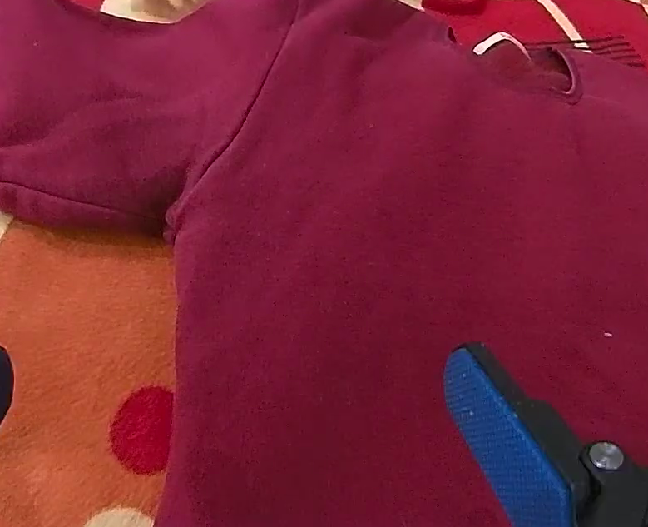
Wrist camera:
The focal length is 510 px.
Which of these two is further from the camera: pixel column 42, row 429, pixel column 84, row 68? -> pixel column 84, row 68
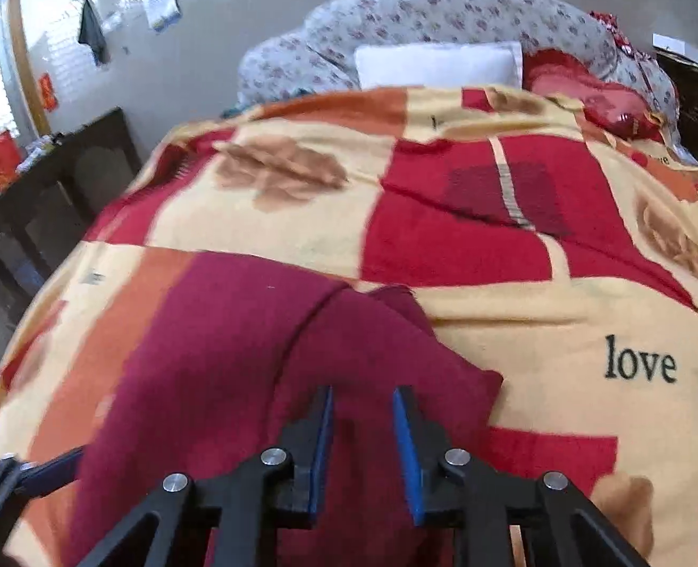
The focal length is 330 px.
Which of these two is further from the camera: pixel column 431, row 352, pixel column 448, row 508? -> pixel column 431, row 352
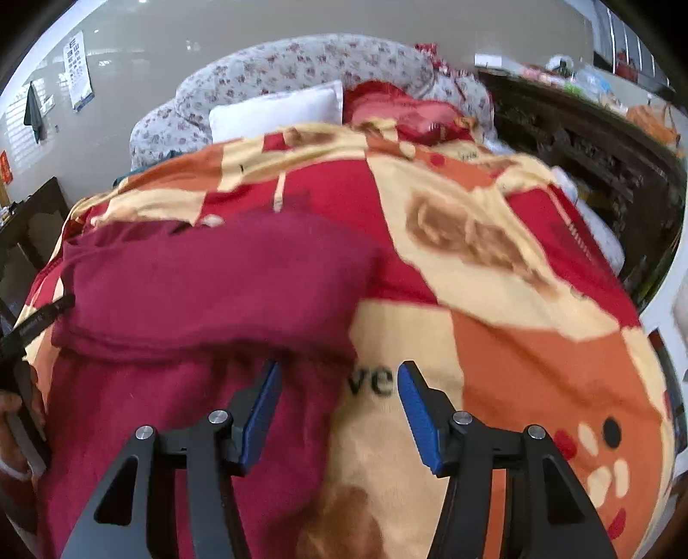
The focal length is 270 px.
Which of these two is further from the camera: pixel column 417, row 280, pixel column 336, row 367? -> pixel column 417, row 280
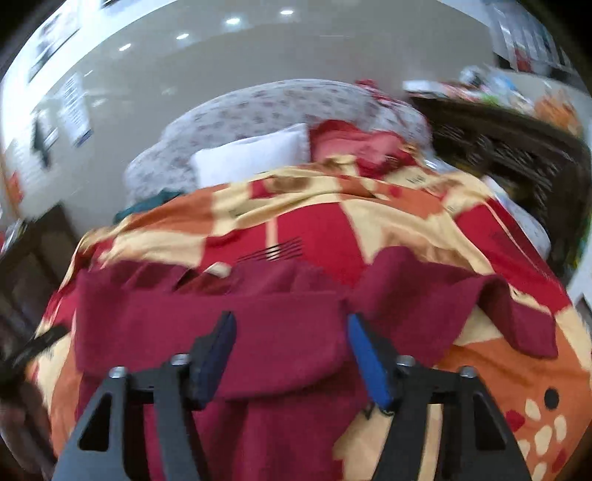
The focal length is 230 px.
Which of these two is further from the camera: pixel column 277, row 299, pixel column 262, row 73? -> pixel column 262, row 73
